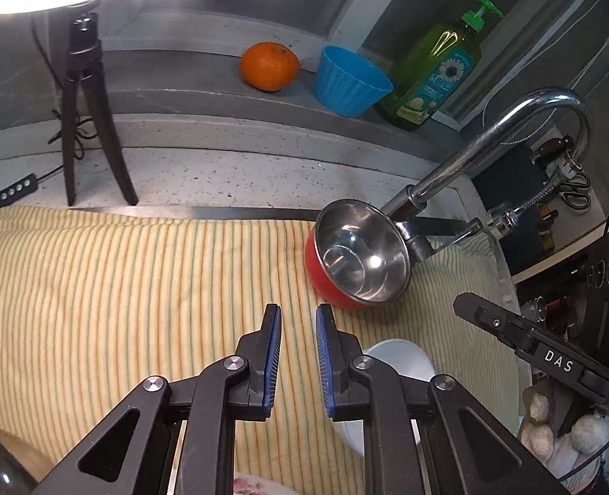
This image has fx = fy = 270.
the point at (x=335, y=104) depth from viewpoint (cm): 32.3
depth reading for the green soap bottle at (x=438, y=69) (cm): 28.4
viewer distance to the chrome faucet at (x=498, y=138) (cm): 18.9
